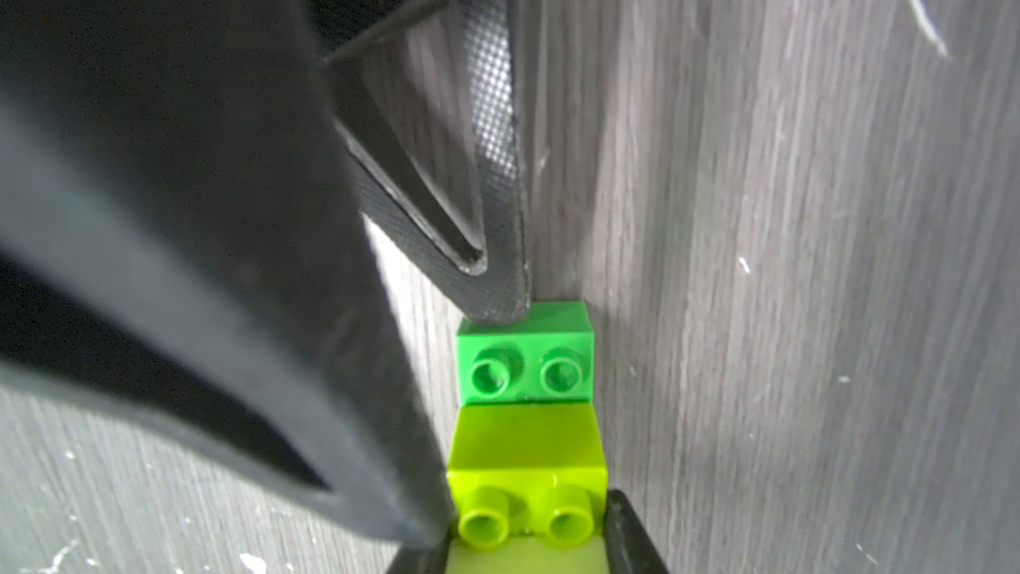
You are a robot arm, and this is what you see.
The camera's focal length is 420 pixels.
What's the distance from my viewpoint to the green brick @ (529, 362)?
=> 96 mm
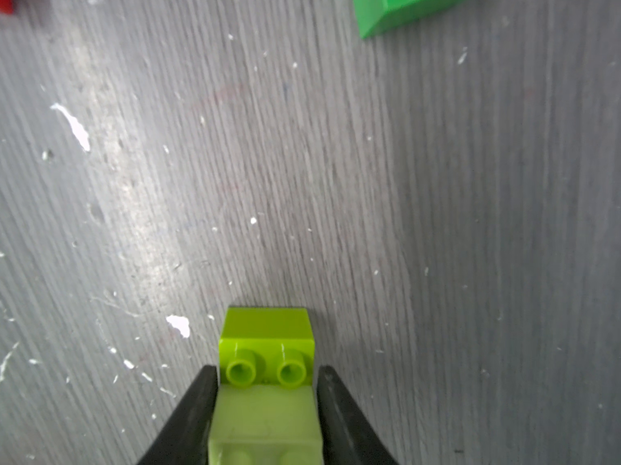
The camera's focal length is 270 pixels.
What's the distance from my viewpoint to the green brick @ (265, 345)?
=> 85 mm
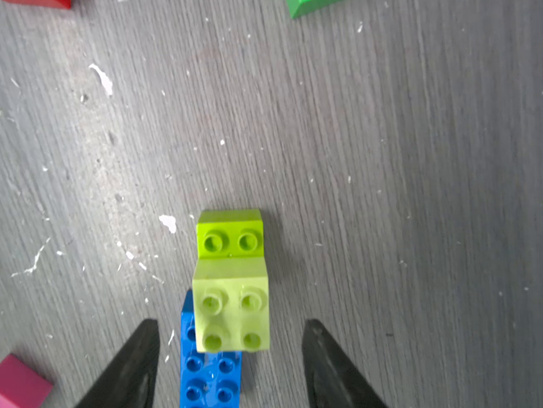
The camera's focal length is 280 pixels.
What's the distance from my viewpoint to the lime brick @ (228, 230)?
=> 129 mm
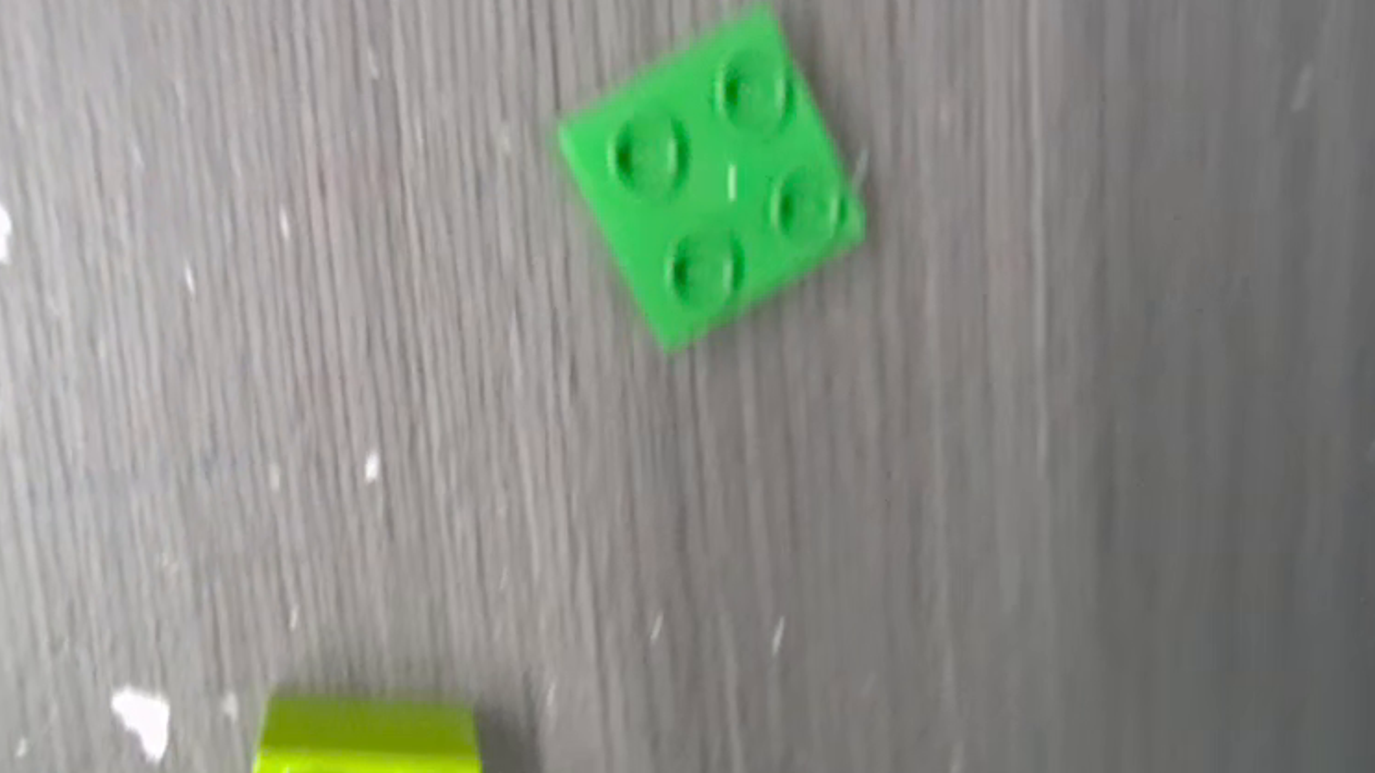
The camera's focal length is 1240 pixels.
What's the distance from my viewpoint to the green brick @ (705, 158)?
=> 162 mm
